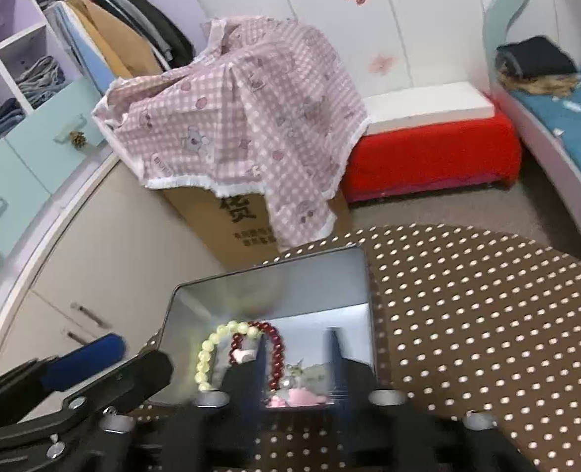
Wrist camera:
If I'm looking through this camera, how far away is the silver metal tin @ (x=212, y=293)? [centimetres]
I'd say 22.2cm.
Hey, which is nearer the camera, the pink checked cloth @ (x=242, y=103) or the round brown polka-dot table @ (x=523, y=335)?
The round brown polka-dot table, by the look of it.
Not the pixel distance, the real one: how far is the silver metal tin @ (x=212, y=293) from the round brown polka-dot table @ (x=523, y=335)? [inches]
approx 9.0in
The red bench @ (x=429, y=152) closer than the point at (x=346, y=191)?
Yes
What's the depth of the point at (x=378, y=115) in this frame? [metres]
It's 1.102m away.
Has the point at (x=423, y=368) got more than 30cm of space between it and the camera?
No
